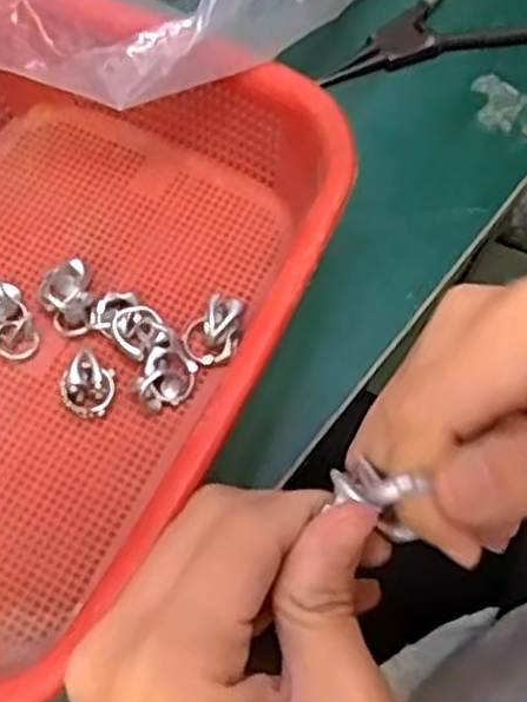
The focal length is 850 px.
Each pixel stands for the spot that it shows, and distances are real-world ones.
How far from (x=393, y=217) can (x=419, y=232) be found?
0.014 meters

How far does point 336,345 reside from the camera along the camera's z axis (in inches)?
15.58

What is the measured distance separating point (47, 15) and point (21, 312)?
0.435 ft

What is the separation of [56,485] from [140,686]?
219 millimetres

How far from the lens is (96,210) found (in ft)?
1.371

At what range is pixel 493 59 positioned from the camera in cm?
46.5

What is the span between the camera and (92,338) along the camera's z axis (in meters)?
0.385

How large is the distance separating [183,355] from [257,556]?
0.203 meters

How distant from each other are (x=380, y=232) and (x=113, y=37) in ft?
0.501

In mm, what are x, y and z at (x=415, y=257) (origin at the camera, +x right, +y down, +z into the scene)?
(72, -45, 409)

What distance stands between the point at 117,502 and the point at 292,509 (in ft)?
0.628

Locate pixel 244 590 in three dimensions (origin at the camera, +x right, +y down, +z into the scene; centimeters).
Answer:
(-0.4, 5.0, 18.0)

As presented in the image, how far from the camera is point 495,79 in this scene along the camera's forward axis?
46.0 centimetres

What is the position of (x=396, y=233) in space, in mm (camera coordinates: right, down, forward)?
(63, -57, 413)

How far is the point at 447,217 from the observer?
422 mm

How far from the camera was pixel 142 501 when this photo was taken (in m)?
0.368

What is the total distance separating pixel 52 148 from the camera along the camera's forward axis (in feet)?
1.421

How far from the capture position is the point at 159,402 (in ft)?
1.224
